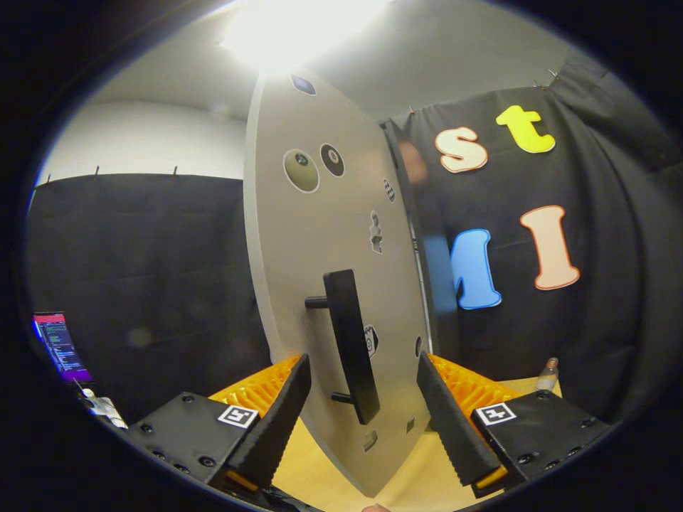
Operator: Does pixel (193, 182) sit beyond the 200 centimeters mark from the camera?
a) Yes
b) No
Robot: b) No
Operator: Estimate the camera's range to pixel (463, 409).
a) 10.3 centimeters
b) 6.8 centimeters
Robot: b) 6.8 centimeters
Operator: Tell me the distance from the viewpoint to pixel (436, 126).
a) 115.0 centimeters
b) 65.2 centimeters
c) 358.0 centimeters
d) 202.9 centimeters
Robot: b) 65.2 centimeters
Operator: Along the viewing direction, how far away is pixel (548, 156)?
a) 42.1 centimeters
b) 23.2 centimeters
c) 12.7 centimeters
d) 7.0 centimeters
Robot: a) 42.1 centimeters
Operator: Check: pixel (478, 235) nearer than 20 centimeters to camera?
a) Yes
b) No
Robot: b) No
